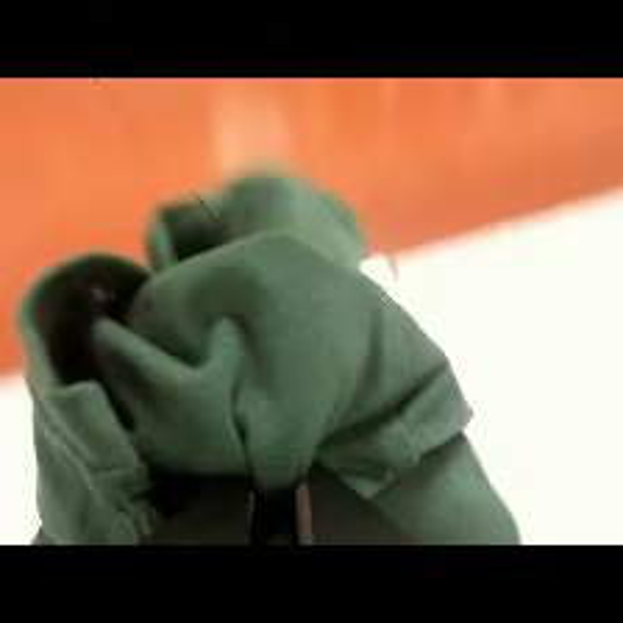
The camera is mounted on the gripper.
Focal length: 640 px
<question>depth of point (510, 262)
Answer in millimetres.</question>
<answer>It's 528 millimetres away.</answer>
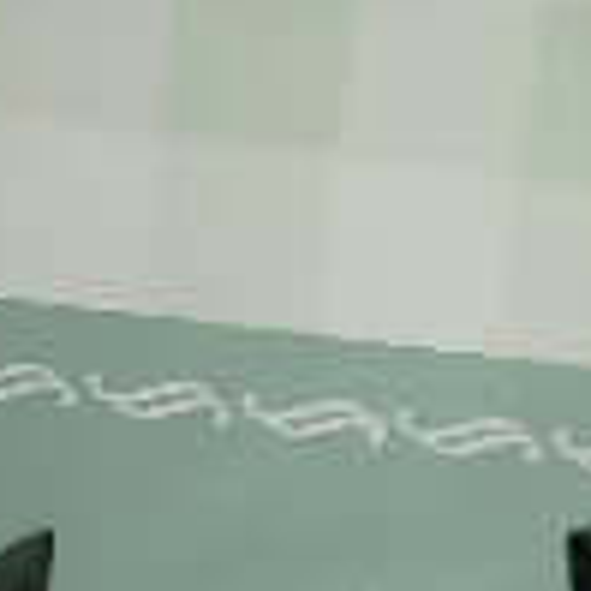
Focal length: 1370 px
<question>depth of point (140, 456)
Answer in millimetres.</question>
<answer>It's 320 millimetres away.</answer>
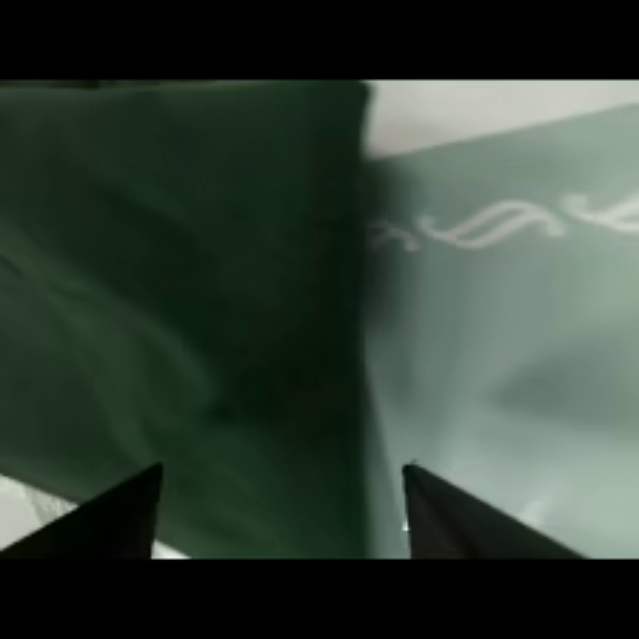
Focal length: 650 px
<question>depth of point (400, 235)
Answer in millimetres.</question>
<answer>It's 169 millimetres away.</answer>
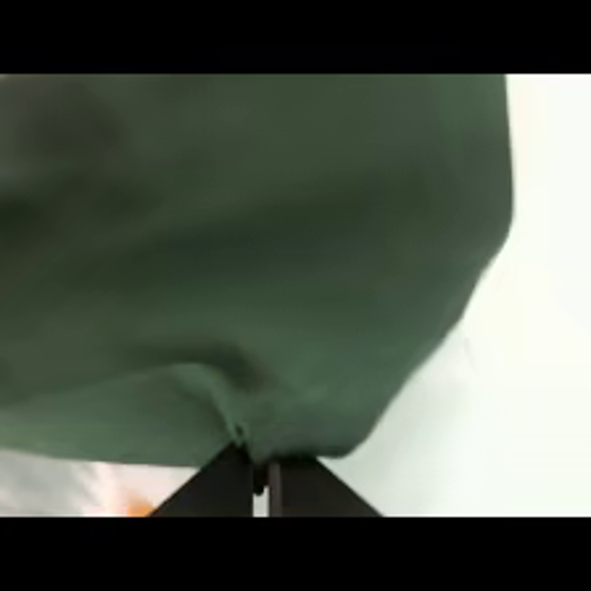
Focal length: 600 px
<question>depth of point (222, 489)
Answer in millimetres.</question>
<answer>It's 145 millimetres away.</answer>
